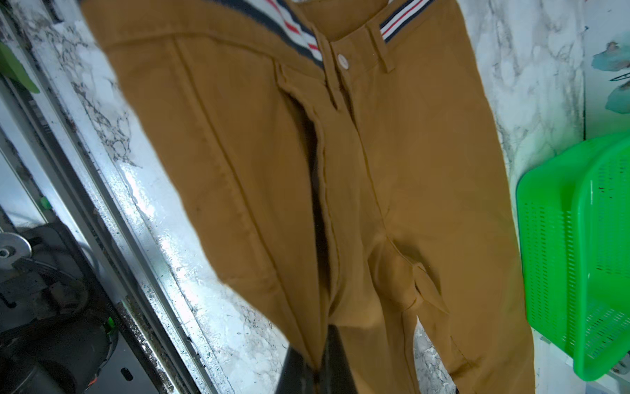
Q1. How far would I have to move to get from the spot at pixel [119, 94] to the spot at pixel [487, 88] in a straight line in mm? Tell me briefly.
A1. approx 452 mm

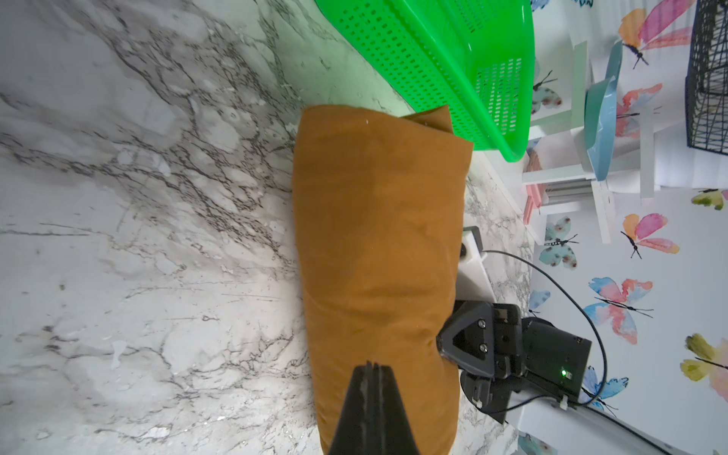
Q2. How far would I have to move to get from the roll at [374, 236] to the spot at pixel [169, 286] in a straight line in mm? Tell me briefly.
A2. approx 143 mm

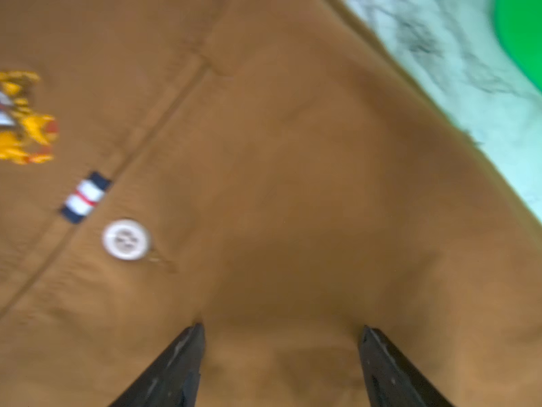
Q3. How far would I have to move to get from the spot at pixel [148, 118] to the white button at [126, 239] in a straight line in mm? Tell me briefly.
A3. approx 43 mm

